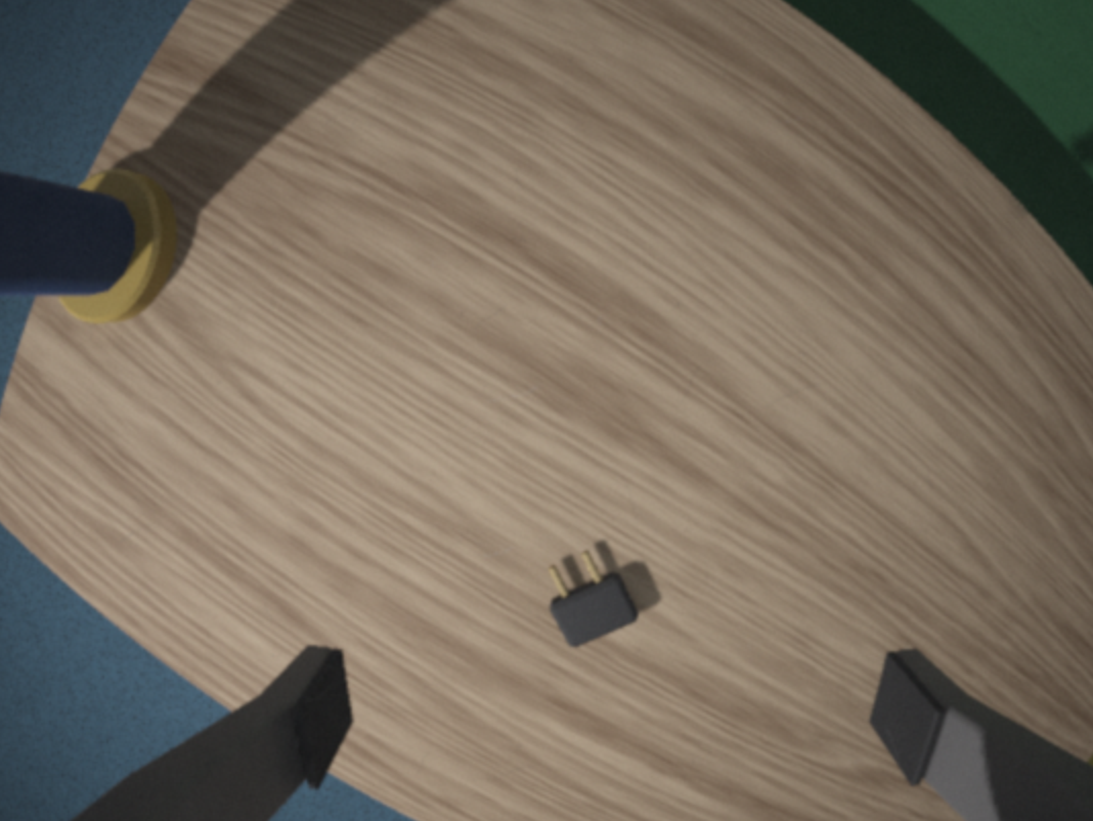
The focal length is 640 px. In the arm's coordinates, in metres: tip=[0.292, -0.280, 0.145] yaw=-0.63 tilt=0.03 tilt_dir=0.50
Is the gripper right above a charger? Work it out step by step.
Charger: pixel (592, 605)
Spot straight below the gripper: (586, 463)
Gap right in the picture ≈ 0.004 m
Gap up in the picture ≈ -0.072 m
Picture right, in the arm's axes = (cos(yaw), sin(yaw)) = (cos(-0.63), sin(-0.63)) = (0.808, -0.589)
Picture up, in the arm's axes = (-sin(yaw), cos(yaw)) = (0.589, 0.808)
Move = gap right * picture right + gap up * picture up = 0.004 * (0.808, -0.589) + (-0.072) * (0.589, 0.808) = (-0.039, -0.061) m
Goal = tip + move = (0.292, -0.280) + (-0.039, -0.061) = (0.253, -0.341) m
Distance to move = sqrt((-0.039)^2 + (-0.061)^2) = 0.072 m
Lined up (within 0.02 m)? 0.072 >= 0.02, so no
